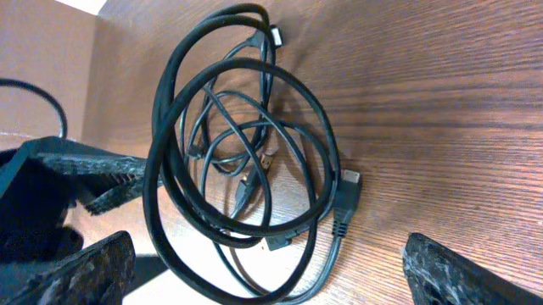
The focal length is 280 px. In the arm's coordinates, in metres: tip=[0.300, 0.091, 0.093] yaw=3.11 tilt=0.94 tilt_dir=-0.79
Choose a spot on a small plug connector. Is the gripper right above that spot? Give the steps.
Small plug connector: pixel (349, 186)
Spot straight below the gripper: (390, 228)
Gap right in the image: about -0.022 m
Gap up in the image: about 0.026 m
Image right, in the arm's axes = (cos(yaw), sin(yaw)) = (cos(3.11), sin(3.11)) = (-1.000, 0.032)
Image up, in the arm's axes = (-sin(yaw), cos(yaw)) = (-0.032, -1.000)
Move = gap right * image right + gap up * image up = -0.022 * (-1.000, 0.032) + 0.026 * (-0.032, -1.000) = (0.021, -0.027) m
Target = tip + move = (0.300, 0.091) + (0.021, -0.027) = (0.321, 0.064) m
Length of the move = sqrt(0.021^2 + (-0.027)^2) = 0.034 m
Lined up (within 0.02 m)? 0.034 >= 0.02, so no
